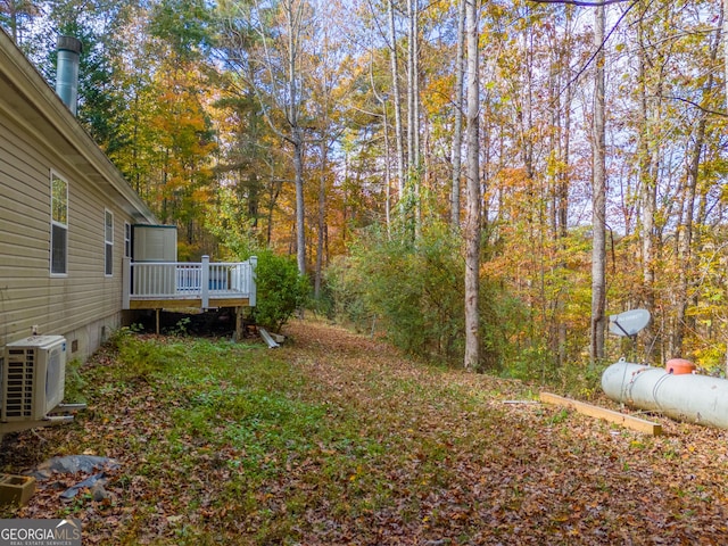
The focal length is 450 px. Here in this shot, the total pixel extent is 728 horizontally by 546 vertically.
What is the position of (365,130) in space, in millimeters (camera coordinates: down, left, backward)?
(-7882, -94, -24641)

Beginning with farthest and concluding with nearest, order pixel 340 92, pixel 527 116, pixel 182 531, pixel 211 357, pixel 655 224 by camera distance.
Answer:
pixel 340 92
pixel 527 116
pixel 655 224
pixel 211 357
pixel 182 531

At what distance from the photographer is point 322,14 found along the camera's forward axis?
1756cm

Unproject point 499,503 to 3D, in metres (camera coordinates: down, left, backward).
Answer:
(1.87, -1.10, -3.62)

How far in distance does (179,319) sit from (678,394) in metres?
11.0

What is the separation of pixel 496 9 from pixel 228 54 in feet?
56.0

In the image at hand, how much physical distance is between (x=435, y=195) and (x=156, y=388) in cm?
1034

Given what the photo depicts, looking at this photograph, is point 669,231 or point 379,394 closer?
point 379,394

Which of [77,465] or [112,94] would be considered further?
[112,94]

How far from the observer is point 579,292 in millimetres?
12148

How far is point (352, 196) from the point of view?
85.4ft

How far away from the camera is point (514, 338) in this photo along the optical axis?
1042 centimetres

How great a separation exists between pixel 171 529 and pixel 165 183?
2070 cm

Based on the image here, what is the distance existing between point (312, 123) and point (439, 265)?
15028 mm

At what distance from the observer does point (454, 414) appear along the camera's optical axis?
609cm

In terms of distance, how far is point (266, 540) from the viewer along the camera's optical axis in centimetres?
300

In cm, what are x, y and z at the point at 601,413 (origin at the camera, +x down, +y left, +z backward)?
(192, -324, -609)

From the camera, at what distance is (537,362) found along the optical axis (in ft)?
31.2

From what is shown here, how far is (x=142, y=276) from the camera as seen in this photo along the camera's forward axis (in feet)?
34.7

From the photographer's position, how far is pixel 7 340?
4.20 m

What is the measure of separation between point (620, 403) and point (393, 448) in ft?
14.0

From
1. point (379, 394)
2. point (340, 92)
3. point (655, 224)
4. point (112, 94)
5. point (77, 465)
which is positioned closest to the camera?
point (77, 465)

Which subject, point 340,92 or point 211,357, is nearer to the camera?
point 211,357
